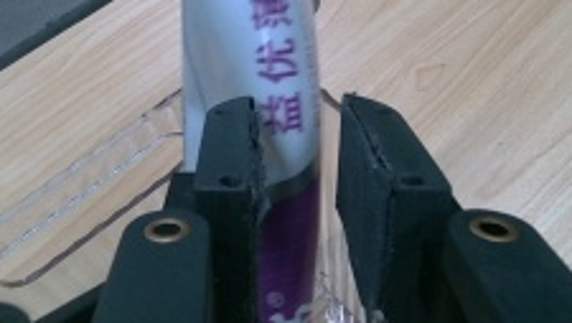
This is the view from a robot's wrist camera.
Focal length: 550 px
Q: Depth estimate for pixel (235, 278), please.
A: 0.078 meters
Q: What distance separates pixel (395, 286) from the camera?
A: 0.082 meters
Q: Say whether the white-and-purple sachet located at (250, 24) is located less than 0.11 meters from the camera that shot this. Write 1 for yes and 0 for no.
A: 1
